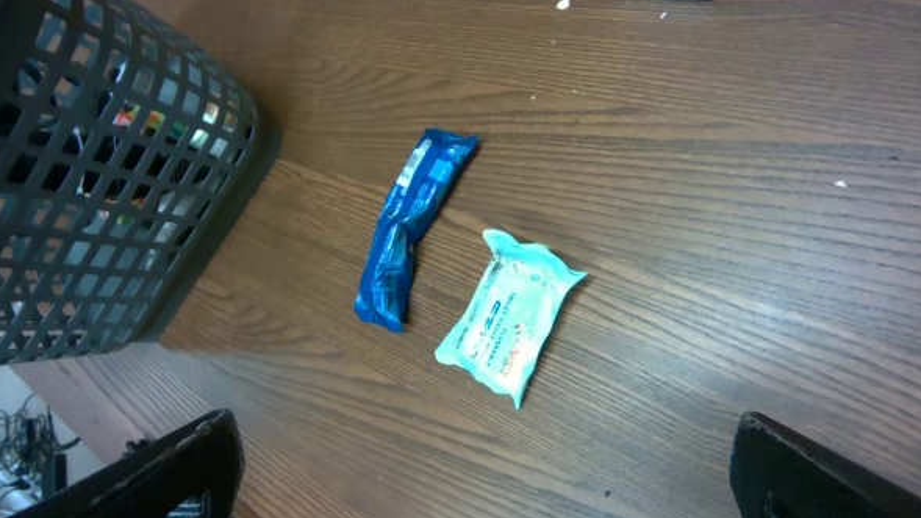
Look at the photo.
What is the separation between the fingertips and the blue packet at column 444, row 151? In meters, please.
It's 0.377 meters.
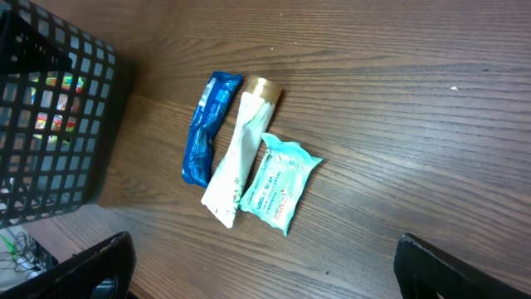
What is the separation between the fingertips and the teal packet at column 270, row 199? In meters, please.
It's 0.258 meters.
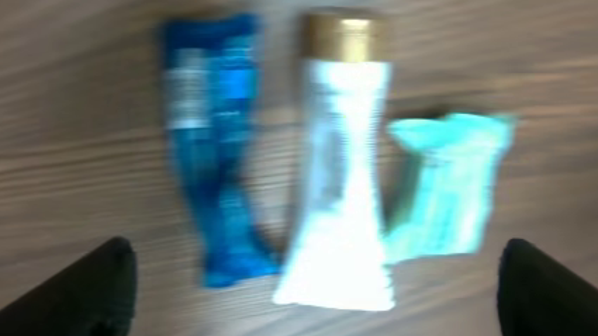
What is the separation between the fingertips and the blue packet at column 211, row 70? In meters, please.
It's 0.191 meters.
